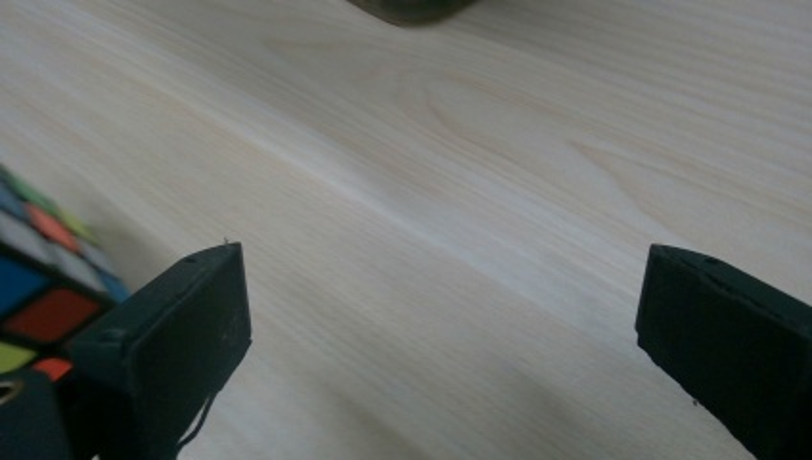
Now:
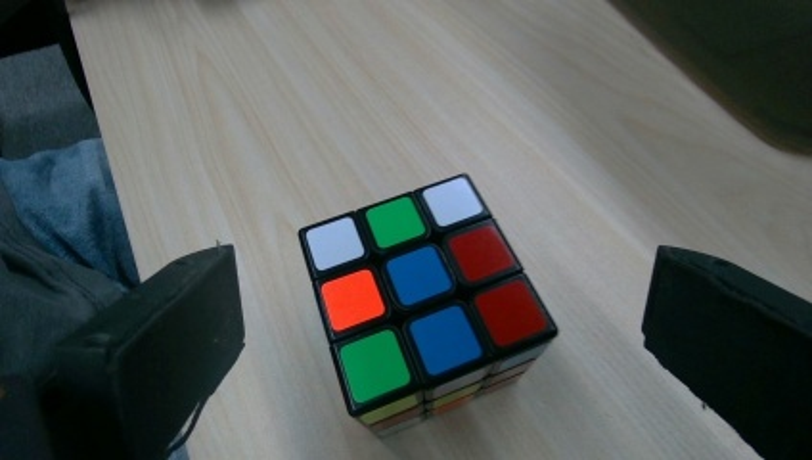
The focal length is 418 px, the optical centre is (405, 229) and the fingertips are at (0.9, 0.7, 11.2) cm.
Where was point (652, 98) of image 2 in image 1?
[294, 16]
